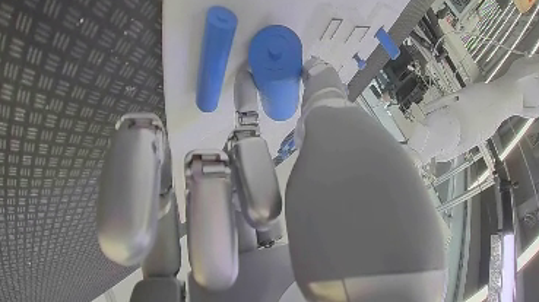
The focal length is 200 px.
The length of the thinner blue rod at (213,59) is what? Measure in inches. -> close to 1.9 inches
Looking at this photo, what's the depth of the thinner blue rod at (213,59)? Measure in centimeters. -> 8.7 centimeters, roughly.
